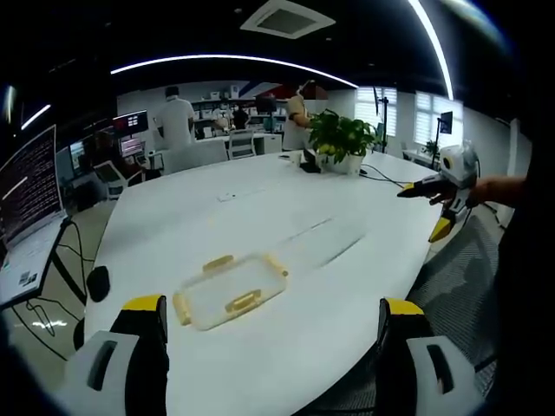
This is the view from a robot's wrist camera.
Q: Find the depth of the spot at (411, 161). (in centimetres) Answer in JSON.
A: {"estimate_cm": 242.0}
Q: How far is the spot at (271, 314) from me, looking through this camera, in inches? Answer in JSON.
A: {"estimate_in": 9.8}
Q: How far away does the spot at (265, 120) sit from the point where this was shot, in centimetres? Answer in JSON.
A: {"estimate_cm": 444.8}
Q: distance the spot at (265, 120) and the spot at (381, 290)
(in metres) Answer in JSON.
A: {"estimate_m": 4.969}
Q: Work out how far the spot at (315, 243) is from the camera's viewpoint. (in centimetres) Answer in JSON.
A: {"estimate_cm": 40.1}
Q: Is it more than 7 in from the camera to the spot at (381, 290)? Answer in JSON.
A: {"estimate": true}
